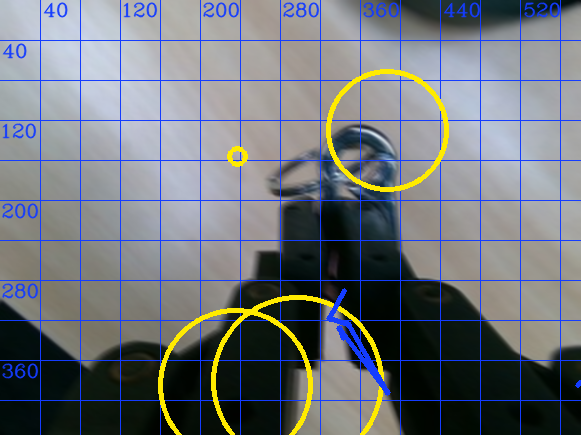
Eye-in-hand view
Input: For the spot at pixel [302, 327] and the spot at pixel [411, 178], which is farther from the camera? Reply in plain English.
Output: Of the spot at pixel [302, 327] and the spot at pixel [411, 178], the camera is farther from the spot at pixel [411, 178].
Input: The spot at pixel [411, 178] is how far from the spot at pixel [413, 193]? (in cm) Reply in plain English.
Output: A string stretched from the spot at pixel [413, 193] to the spot at pixel [411, 178] would measure 0.8 centimetres.
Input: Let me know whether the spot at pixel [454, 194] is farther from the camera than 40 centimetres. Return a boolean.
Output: false
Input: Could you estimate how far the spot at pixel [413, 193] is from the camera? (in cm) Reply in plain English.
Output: Seen from the camera, the spot at pixel [413, 193] lies at a depth of 19.7 centimetres.
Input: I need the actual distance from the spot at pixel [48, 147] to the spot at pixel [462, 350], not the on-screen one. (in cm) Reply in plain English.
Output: The distance separating the spot at pixel [48, 147] and the spot at pixel [462, 350] is roughly 19.1 centimetres.
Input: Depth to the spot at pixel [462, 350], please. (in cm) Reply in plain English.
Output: The camera sees the spot at pixel [462, 350] at a depth of 5.7 centimetres.
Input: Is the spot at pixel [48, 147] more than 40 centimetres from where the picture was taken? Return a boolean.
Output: false
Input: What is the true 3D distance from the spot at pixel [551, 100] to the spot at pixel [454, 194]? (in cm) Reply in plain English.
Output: The spot at pixel [454, 194] lies at a distance from the spot at pixel [551, 100] of about 6.3 centimetres.
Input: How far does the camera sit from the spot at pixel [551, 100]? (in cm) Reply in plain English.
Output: In camera coordinates, the spot at pixel [551, 100] has a depth of 18.7 centimetres.
